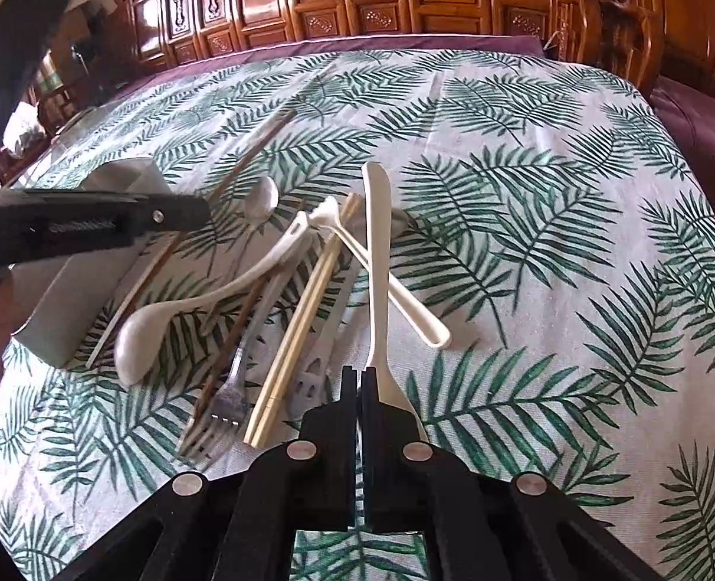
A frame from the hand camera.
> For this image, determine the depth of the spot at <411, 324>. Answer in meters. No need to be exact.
0.20 meters
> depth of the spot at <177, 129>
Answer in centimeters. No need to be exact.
46 centimeters
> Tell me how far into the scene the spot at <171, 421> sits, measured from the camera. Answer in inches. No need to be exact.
7 inches
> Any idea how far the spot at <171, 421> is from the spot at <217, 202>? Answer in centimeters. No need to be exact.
20 centimeters
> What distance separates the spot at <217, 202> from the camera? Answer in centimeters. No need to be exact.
31 centimeters
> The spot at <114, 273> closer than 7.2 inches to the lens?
no
